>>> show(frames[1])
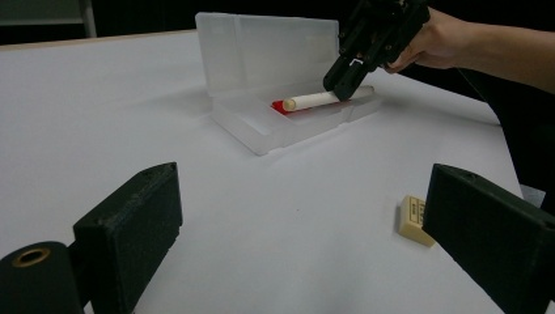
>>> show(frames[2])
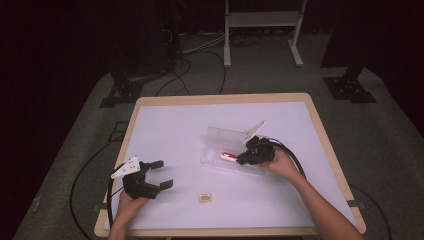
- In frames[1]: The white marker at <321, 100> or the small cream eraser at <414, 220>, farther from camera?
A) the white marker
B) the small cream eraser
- A) the white marker
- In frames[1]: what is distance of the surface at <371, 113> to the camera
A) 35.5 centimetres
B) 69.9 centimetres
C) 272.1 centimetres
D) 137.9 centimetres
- A) 35.5 centimetres
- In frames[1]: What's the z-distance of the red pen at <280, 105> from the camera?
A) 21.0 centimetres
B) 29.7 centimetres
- B) 29.7 centimetres
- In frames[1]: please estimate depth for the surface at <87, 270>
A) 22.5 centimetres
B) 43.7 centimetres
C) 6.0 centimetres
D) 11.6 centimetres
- C) 6.0 centimetres
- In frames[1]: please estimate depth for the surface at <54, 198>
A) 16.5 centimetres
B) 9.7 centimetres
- A) 16.5 centimetres
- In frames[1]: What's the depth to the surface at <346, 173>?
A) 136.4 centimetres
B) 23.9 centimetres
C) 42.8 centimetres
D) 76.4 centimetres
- B) 23.9 centimetres
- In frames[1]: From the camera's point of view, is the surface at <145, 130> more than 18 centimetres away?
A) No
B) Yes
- B) Yes
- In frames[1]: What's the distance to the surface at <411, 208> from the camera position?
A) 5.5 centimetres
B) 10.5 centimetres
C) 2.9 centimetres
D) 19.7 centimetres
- D) 19.7 centimetres
